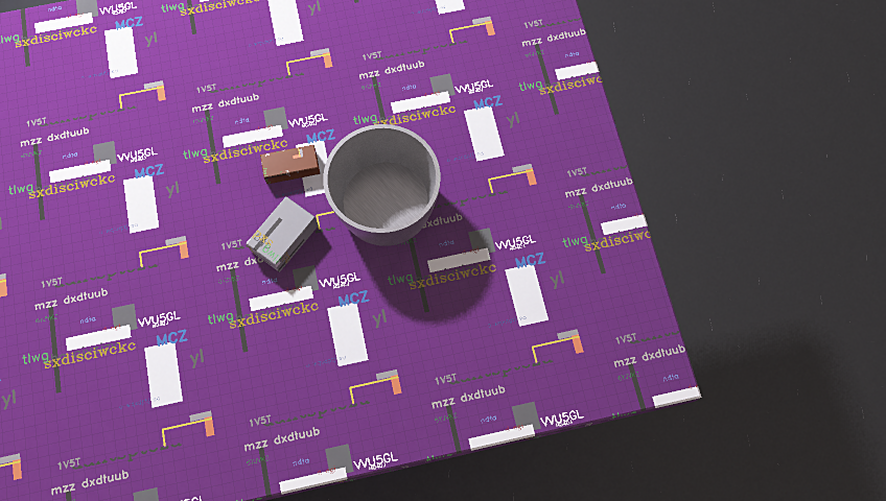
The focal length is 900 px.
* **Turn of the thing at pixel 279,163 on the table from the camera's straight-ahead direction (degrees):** 78°
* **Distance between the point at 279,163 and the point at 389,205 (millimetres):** 121 millimeters
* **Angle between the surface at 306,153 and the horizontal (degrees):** 0°
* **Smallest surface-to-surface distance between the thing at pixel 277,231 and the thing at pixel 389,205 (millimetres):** 21 millimeters
